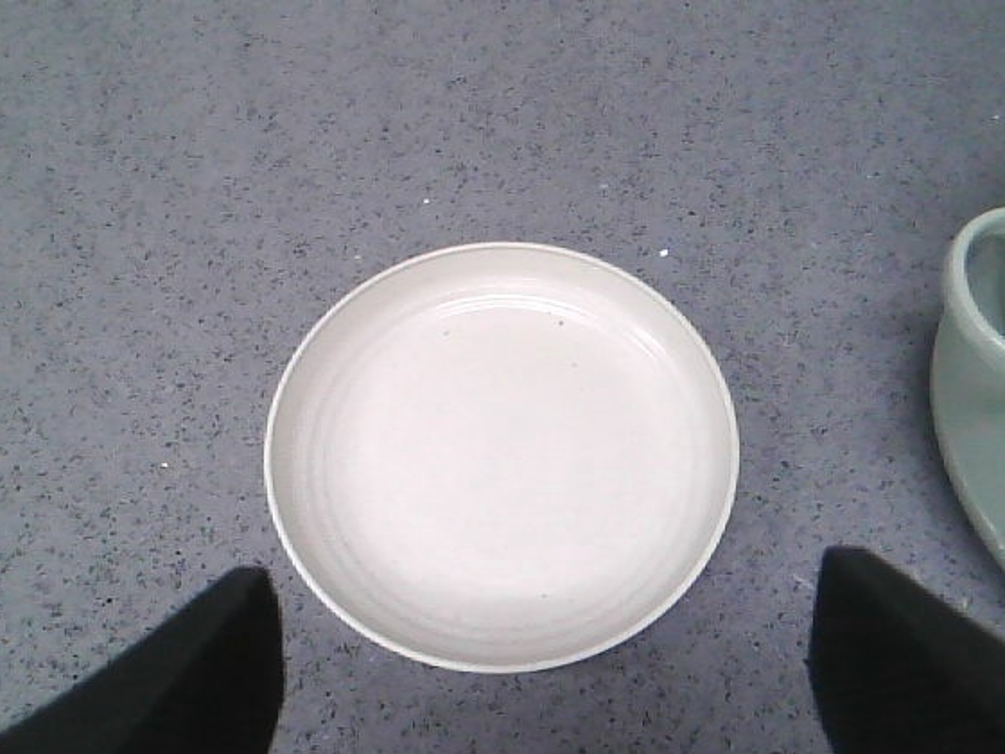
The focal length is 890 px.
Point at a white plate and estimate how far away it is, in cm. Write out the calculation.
Pixel: (503, 447)
Endpoints: (264, 456), (738, 456)
Size in the image = 738 - 264 = 474 px
Actual size ~ 19.1 cm
Distance from the camera = focal length * actual size / size in the image = 890 * 19.1 / 474 = 35.9 cm
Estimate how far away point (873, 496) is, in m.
0.389
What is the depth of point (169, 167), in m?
0.470
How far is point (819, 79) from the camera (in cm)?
51.3
